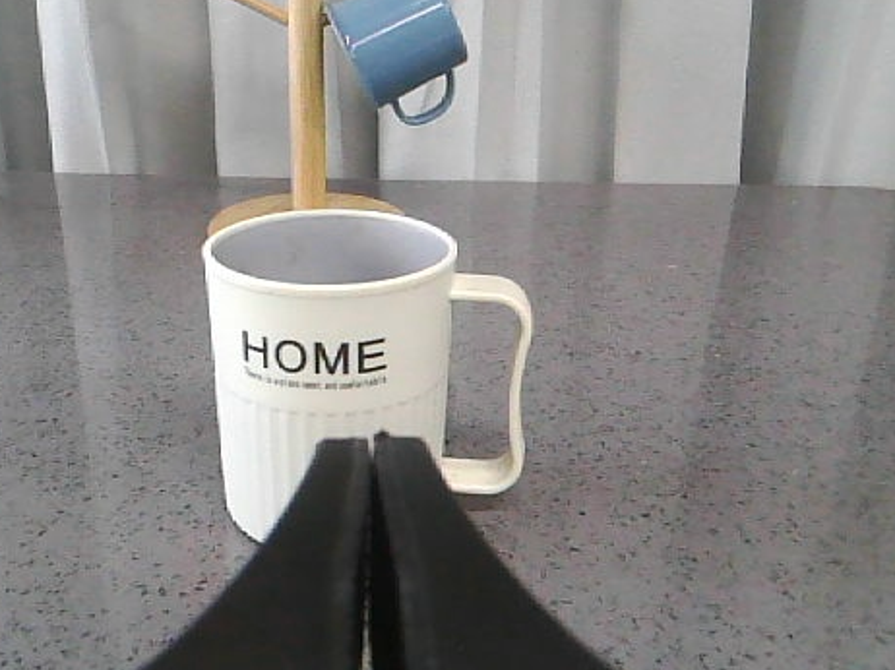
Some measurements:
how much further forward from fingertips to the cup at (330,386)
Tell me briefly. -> 6.2 in ahead.
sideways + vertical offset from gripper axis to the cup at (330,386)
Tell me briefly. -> It's 0.6 in left and 2.4 in down.
